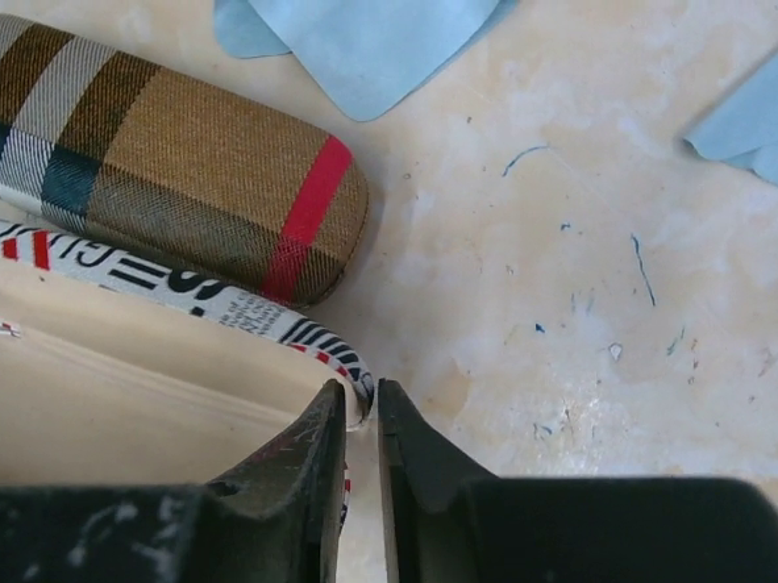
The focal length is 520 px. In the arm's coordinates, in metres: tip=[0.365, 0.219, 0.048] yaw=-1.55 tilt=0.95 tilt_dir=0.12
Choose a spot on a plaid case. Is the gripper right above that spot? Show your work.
Plaid case: pixel (138, 157)
Going straight down, the gripper lands at: (364, 390)
Gap right in the picture ≈ -0.068 m
Gap up in the picture ≈ 0.069 m
Picture right, in the arm's axes = (cos(yaw), sin(yaw)) = (cos(-1.55), sin(-1.55)) = (0.021, -1.000)
Picture up, in the arm's axes = (-sin(yaw), cos(yaw)) = (1.000, 0.021)
Move = gap right × picture right + gap up × picture up = -0.068 × (0.021, -1.000) + 0.069 × (1.000, 0.021) = (0.068, 0.069) m
Goal = tip + move = (0.365, 0.219) + (0.068, 0.069) = (0.433, 0.288) m
Length of the move = √(0.068² + 0.069²) = 0.097 m
Lined up (within 0.02 m)? 0.097 ≥ 0.02, so no
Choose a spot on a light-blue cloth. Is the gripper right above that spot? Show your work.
Light-blue cloth: pixel (370, 51)
Going straight down, the gripper lands at: (364, 390)
Gap right in the picture ≈ -0.002 m
Gap up in the picture ≈ 0.116 m
Picture right, in the arm's axes = (cos(yaw), sin(yaw)) = (cos(-1.55), sin(-1.55)) = (0.021, -1.000)
Picture up, in the arm's axes = (-sin(yaw), cos(yaw)) = (1.000, 0.021)
Move = gap right × picture right + gap up × picture up = -0.002 × (0.021, -1.000) + 0.116 × (1.000, 0.021) = (0.116, 0.004) m
Goal = tip + move = (0.365, 0.219) + (0.116, 0.004) = (0.481, 0.223) m
Length of the move = √(0.116² + 0.004²) = 0.116 m
Lined up (within 0.02 m)? 0.116 ≥ 0.02, so no
